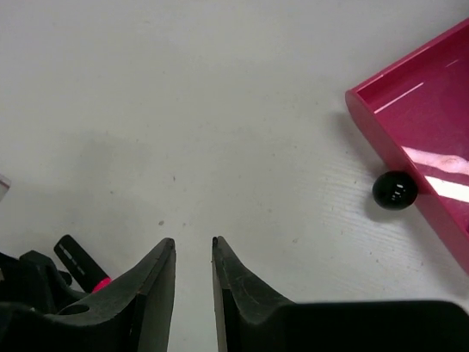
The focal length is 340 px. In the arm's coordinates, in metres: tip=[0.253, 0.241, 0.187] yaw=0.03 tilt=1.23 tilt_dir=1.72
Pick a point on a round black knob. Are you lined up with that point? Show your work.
Round black knob: pixel (394, 189)
Going straight down, the gripper lands at: (260, 281)
Gap right in the image ≈ 0.109 m
Gap up in the image ≈ 0.057 m
Image right, in the arm's axes = (cos(yaw), sin(yaw)) = (cos(0.03), sin(0.03)) = (1.000, 0.030)
Image up, in the arm's axes = (-sin(yaw), cos(yaw)) = (-0.030, 1.000)
Move = gap right × image right + gap up × image up = 0.109 × (1.000, 0.030) + 0.057 × (-0.030, 1.000) = (0.107, 0.060) m
Target = tip + move = (0.253, 0.241) + (0.107, 0.060) = (0.360, 0.301) m
Length of the move = √(0.107² + 0.060²) = 0.123 m
Lined up (within 0.02 m)? 0.123 ≥ 0.02, so no
